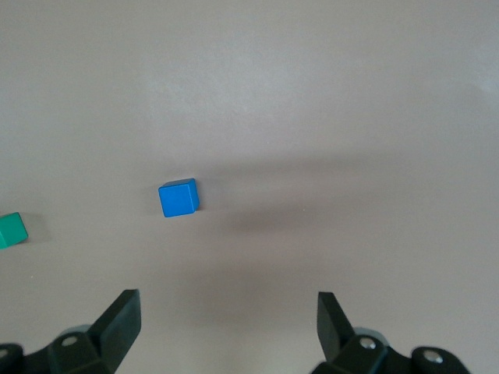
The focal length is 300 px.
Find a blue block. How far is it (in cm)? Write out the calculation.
Pixel: (179, 198)
Edges: (161, 201), (197, 194)
Span in pixels = √((197 - 161)² + (201 - 194)²) = 37 px
Real span ≈ 6.0 cm
Distance = focal length × real span / span in pixels = 300 × 6.0 / 37 = 48.6 cm
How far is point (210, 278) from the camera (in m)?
0.56
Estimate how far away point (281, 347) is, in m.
0.59
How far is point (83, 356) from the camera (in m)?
0.10
